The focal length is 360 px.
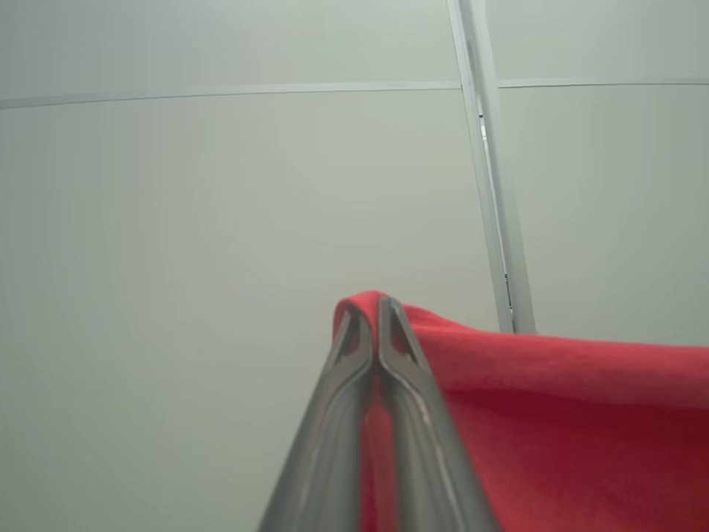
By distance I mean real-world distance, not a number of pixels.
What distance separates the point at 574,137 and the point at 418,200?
37.4 cm

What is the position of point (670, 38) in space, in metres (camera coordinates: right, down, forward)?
(0.757, -0.550, 0.795)

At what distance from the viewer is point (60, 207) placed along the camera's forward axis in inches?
25.12

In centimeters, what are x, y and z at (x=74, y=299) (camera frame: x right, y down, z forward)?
(-46.6, 5.7, 61.9)

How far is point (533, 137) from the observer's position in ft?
2.38

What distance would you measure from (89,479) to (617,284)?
1045 mm

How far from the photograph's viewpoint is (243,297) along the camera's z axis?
0.65 metres

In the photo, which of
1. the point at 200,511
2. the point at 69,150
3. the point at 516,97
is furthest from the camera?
the point at 516,97

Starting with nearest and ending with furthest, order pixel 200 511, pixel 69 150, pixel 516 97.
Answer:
pixel 200 511 → pixel 69 150 → pixel 516 97

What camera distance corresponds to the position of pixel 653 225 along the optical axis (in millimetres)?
736

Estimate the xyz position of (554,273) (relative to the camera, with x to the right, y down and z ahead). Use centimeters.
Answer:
(40.8, 1.4, 70.2)

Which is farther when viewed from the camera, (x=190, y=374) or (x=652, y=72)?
(x=652, y=72)

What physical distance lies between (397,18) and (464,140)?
11.16 inches

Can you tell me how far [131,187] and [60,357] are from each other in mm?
307

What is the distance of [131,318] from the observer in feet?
2.05

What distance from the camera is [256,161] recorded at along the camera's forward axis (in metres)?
0.68

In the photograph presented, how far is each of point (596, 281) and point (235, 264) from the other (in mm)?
717

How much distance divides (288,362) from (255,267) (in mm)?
179

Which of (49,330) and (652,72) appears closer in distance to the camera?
(49,330)

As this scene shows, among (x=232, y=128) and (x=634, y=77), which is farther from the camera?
(x=634, y=77)

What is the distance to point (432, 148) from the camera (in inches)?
28.22

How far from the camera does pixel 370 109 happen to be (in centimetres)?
71.4

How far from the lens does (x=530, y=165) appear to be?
0.72 m
